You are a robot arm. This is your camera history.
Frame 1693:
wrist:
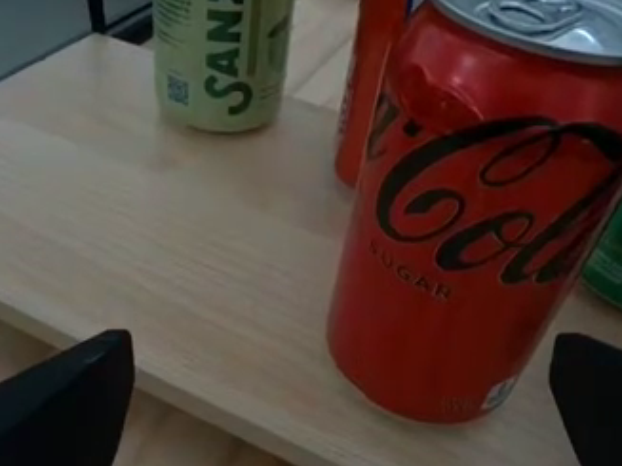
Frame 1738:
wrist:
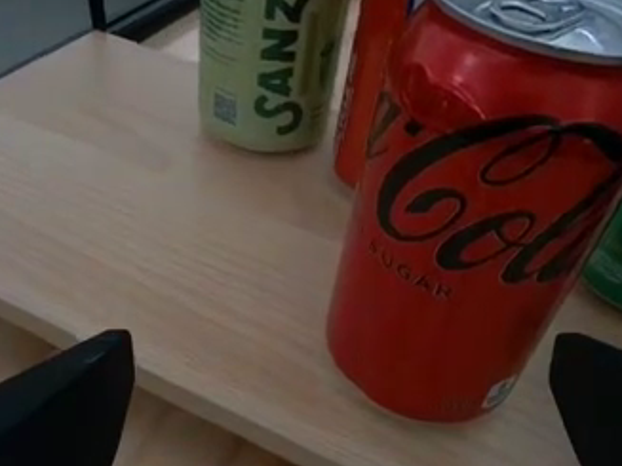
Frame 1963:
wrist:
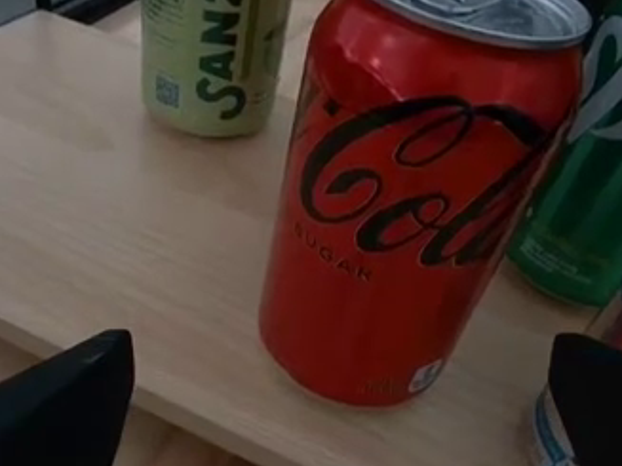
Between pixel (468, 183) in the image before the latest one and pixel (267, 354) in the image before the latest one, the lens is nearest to pixel (468, 183) in the image before the latest one.
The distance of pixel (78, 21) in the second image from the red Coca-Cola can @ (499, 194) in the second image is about 100.6 in.
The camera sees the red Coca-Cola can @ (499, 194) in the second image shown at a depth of 5.3 in.
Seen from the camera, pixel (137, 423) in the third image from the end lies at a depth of 9.1 in.
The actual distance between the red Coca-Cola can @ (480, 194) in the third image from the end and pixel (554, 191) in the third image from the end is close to 0.6 in.
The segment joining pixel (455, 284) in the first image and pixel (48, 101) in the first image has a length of 9.9 in.
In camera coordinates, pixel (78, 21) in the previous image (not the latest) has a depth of 93.4 in.
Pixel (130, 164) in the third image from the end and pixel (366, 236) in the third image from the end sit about 6.2 in from each other.
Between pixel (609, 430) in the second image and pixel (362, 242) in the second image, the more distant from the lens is pixel (362, 242) in the second image.
